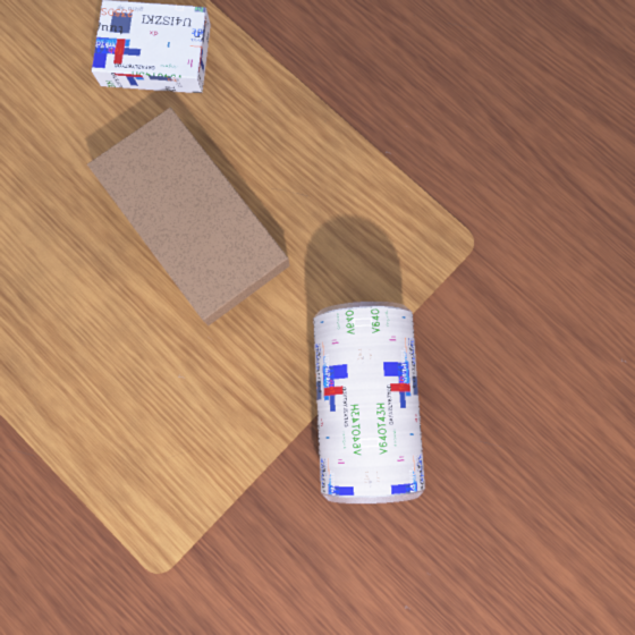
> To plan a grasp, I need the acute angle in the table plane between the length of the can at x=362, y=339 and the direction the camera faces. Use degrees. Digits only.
3
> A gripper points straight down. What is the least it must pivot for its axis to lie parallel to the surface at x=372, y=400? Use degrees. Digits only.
90
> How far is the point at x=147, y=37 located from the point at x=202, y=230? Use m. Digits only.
0.159
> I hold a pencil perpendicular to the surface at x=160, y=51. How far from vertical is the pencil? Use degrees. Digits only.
0
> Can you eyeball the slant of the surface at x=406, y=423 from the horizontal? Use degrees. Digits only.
40
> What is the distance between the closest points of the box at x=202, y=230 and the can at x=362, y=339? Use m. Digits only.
0.046
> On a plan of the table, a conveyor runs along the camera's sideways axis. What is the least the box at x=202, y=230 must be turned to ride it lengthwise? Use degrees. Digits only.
53
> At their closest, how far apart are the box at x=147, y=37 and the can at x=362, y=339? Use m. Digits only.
0.201
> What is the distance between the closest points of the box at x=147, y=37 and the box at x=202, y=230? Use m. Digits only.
0.025
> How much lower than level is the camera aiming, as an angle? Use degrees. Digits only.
80
